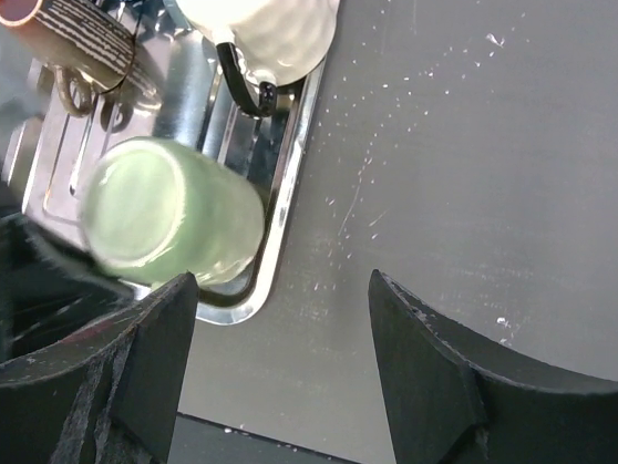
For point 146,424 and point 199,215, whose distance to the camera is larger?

point 199,215

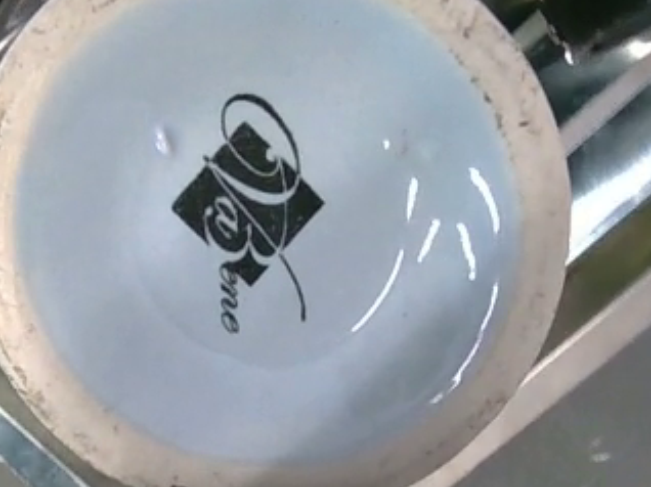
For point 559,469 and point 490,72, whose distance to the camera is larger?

point 559,469

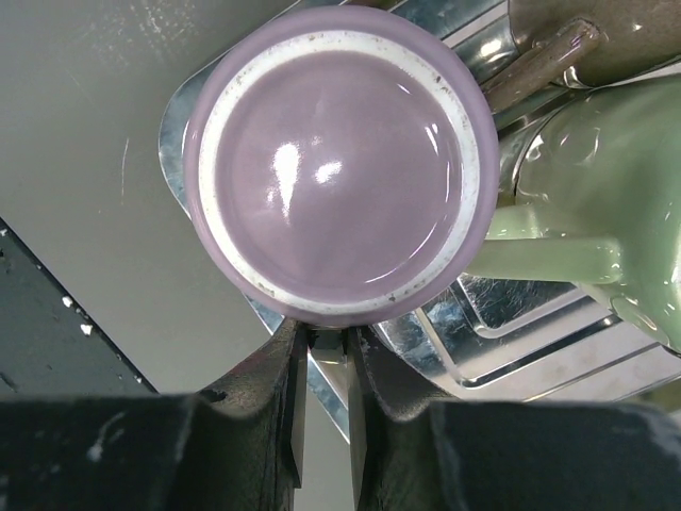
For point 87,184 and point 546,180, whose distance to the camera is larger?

point 87,184

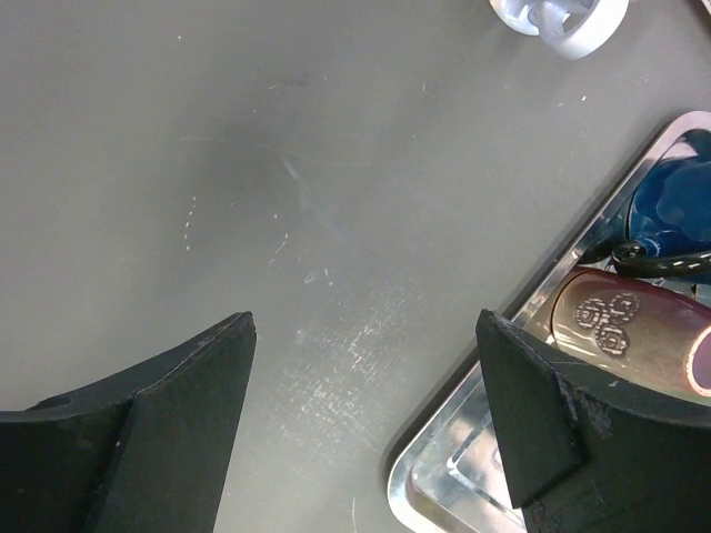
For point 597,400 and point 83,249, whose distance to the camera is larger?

point 83,249

